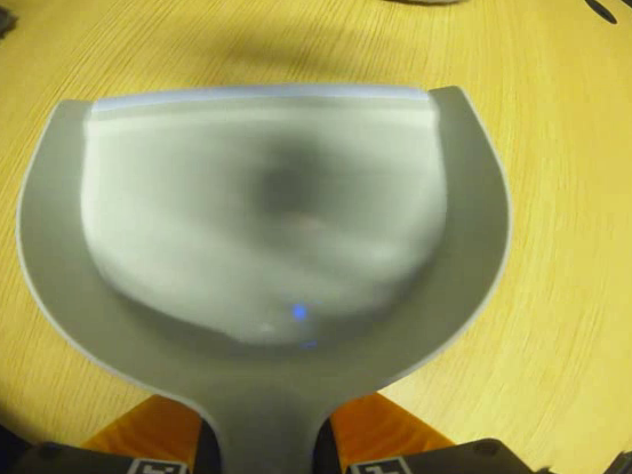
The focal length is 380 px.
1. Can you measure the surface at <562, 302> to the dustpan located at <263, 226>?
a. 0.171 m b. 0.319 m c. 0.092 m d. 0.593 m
a. 0.171 m
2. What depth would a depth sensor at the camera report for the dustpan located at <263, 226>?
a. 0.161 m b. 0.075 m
a. 0.161 m
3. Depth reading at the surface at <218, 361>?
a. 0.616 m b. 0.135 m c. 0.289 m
b. 0.135 m
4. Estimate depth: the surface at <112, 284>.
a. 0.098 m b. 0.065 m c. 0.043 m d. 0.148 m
d. 0.148 m
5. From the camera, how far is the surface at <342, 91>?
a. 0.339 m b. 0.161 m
b. 0.161 m
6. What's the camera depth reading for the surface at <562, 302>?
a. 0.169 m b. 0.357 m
a. 0.169 m
